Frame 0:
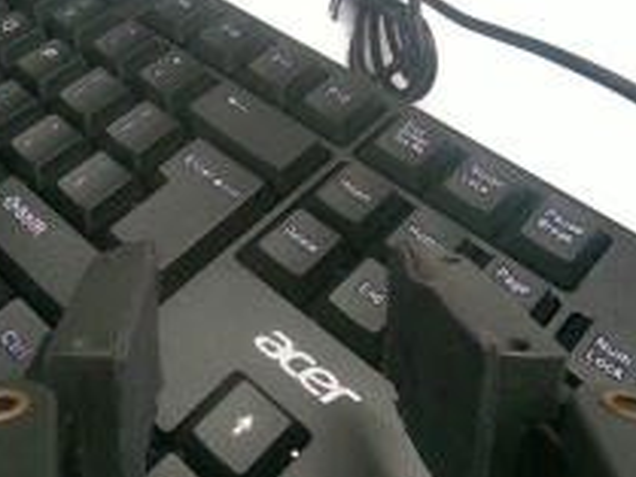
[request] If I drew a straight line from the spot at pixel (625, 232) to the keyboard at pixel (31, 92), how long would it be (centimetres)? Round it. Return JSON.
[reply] {"answer_cm": 15}
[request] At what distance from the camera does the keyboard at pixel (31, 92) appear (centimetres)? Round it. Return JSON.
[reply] {"answer_cm": 17}
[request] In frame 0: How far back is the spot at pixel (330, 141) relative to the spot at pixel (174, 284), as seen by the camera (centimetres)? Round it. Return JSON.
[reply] {"answer_cm": 3}
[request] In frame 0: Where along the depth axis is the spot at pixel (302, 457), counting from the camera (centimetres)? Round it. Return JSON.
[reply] {"answer_cm": 12}
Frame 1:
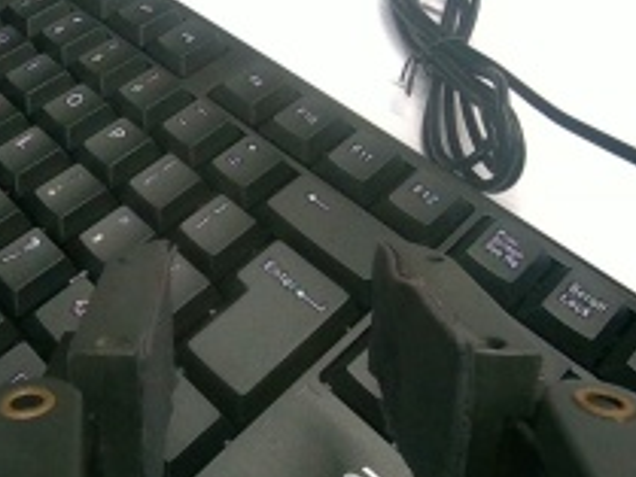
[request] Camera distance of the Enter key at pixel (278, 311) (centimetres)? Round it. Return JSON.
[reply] {"answer_cm": 14}
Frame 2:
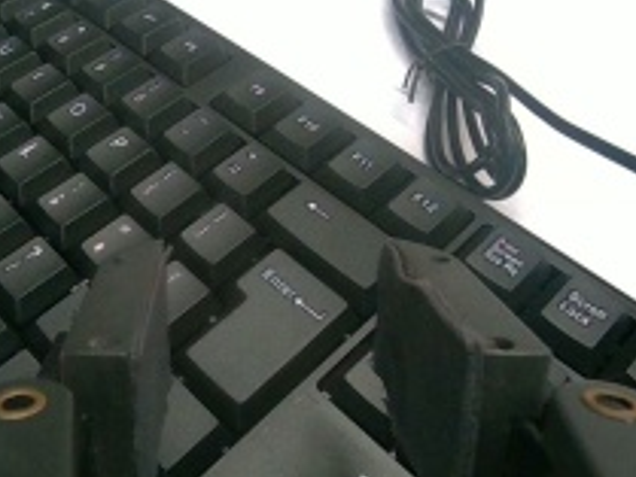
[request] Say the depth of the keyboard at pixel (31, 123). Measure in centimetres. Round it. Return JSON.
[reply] {"answer_cm": 18}
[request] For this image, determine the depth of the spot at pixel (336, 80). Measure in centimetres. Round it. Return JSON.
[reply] {"answer_cm": 23}
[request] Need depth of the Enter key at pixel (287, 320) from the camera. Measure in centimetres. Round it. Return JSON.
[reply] {"answer_cm": 14}
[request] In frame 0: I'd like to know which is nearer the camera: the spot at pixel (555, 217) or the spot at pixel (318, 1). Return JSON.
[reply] {"answer": "spot at pixel (555, 217)"}
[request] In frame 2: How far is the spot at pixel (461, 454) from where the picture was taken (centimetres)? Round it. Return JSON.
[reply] {"answer_cm": 8}
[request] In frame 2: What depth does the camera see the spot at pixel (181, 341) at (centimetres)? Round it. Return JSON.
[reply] {"answer_cm": 14}
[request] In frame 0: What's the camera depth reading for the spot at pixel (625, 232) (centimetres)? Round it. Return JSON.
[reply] {"answer_cm": 16}
